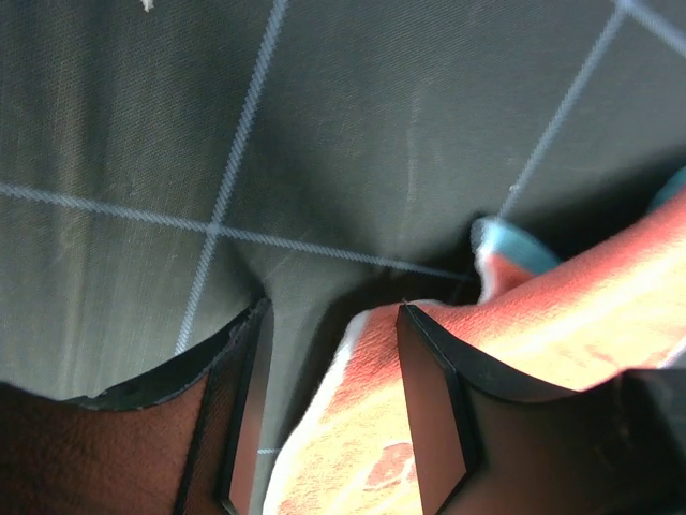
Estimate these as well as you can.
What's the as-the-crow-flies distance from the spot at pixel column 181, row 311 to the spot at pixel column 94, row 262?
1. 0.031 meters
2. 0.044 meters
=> 1
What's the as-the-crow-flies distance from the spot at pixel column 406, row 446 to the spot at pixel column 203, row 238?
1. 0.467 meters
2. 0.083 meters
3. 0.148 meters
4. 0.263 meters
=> 3
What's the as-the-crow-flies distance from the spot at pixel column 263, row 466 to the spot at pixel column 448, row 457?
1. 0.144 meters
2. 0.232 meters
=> 1
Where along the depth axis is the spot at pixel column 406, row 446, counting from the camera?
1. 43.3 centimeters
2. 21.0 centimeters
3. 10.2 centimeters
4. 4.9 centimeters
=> 2
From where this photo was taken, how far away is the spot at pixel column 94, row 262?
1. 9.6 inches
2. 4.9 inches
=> 2
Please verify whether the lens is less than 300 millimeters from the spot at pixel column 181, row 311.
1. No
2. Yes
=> 2
